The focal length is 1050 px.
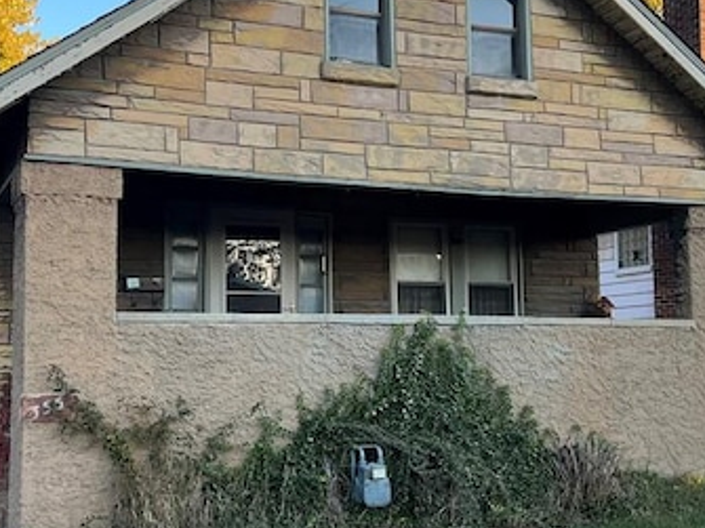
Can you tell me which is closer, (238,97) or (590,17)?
(238,97)

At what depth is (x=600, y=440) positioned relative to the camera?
9607 mm

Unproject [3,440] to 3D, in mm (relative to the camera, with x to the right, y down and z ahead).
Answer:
(-3191, 1614, 9433)

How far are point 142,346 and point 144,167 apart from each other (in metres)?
1.43

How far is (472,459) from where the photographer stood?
8.73m

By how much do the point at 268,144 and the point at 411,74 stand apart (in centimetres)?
158

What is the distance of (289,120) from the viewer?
29.3 feet

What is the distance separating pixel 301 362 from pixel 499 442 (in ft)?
6.11

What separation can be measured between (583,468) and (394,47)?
4.03 m

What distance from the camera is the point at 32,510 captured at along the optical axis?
7643mm

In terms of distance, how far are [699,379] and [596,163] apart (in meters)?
2.39

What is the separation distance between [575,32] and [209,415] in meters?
5.16

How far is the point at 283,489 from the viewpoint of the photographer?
8.31m

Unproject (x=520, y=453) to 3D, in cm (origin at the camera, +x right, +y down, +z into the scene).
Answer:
(145, 163, 917)

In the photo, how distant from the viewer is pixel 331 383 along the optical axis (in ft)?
29.4

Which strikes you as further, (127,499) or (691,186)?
(691,186)

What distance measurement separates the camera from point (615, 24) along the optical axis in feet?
33.7

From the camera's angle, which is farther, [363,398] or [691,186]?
[691,186]

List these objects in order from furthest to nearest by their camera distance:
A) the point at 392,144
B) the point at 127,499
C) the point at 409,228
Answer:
the point at 409,228
the point at 392,144
the point at 127,499

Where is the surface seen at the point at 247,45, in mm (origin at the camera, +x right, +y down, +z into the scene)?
(-897, -1863, 8833)

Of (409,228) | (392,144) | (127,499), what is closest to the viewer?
(127,499)

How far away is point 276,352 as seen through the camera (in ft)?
28.7

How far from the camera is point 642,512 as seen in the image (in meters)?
8.90
